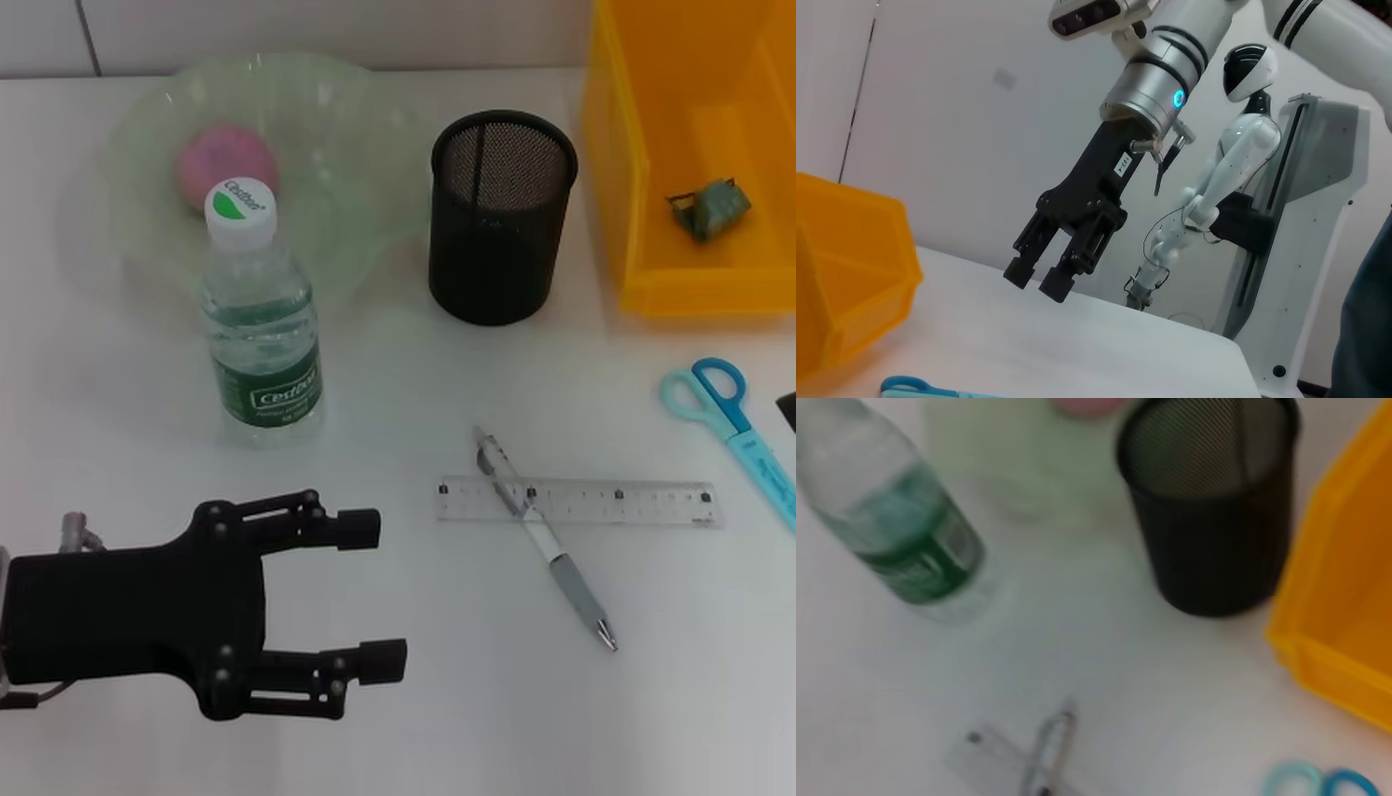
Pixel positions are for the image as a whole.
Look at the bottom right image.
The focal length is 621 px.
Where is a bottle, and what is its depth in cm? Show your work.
Position in the image: (895, 521)
Opposite edges: (834, 534), (919, 453)
Size in the image = sqrt((919 - 834)**2 + (534 - 453)**2) = 117 px
Physical size ~ 5.8 cm
Depth = focal length * physical size / size in the image = 621 * 5.8 / 117 = 30.8 cm
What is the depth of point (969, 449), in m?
0.45
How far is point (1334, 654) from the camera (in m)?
0.26
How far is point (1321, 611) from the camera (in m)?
0.28
